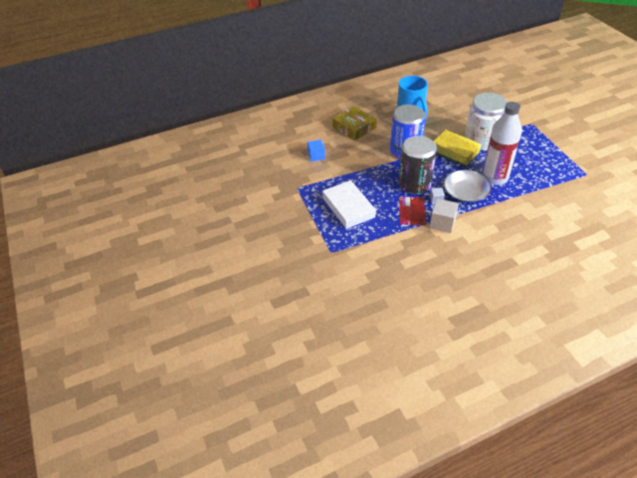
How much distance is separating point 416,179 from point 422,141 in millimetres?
81

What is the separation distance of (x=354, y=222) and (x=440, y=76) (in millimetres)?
634

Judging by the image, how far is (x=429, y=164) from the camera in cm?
122.4

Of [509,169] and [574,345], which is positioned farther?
[509,169]

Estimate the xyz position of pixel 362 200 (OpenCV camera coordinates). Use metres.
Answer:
(0.095, -0.083, 1.240)

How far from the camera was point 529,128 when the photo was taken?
1.43m

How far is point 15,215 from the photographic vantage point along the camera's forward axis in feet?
4.18

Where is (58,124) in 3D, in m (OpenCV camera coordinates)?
(-0.658, -0.288, 1.455)

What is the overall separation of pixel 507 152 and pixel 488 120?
0.392 ft

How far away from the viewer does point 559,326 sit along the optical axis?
1.03m

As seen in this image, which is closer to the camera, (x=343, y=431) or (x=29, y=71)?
(x=343, y=431)

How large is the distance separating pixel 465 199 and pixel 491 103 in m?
0.25

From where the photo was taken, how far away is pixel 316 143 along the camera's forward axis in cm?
136.1

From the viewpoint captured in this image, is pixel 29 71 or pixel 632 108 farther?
pixel 632 108

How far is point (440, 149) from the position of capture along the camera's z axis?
1357 mm

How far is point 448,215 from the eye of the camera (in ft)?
3.84

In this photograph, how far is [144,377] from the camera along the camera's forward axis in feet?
3.24

